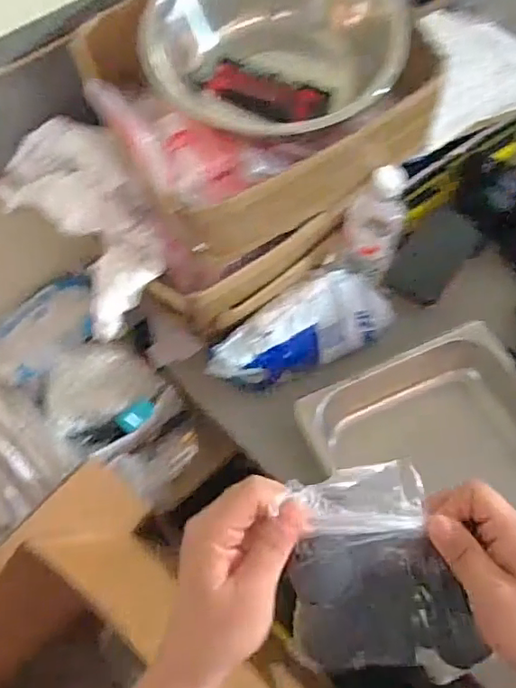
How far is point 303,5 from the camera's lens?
0.60 meters

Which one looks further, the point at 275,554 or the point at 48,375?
the point at 48,375

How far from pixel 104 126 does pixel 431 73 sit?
33.6cm

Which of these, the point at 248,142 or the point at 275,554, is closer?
the point at 275,554

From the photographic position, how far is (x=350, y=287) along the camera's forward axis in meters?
0.73

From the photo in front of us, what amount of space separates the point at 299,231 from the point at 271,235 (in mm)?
42

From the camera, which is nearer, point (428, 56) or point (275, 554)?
point (275, 554)

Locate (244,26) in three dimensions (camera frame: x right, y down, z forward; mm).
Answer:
(-13, -340, 614)

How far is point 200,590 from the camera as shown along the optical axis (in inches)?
12.10

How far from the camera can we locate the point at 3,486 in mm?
675

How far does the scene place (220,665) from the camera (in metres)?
0.31

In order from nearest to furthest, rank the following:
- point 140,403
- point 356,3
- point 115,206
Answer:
point 356,3 < point 115,206 < point 140,403

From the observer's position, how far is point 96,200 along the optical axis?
629 millimetres

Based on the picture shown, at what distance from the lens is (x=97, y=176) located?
2.027 feet

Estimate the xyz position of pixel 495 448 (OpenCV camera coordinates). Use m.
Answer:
(0.304, 0.134, 0.704)

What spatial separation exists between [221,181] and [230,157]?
27 mm

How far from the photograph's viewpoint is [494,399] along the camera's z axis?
26.74 inches

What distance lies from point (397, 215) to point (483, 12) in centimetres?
71.0

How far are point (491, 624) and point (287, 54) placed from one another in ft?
1.90

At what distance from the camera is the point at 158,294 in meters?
0.64

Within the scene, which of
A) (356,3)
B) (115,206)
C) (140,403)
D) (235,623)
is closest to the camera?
(235,623)

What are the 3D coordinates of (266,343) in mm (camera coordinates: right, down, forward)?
(11, -1, 670)

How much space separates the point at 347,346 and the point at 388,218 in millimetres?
172
